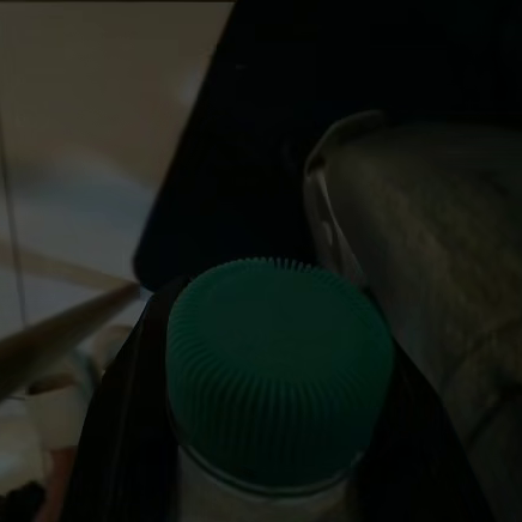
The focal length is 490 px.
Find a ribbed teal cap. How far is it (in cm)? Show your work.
Position in the image: (279, 351)
Opposite edges: (167, 372), (390, 372)
Size in the image = 390 - 167 = 223 px
Real size: about 3.0 cm
Depth = focal length * real size / size in the image = 490 * 3.0 / 223 = 6.6 cm
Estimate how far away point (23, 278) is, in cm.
64.9
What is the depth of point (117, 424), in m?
0.063
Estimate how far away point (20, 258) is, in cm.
64.0
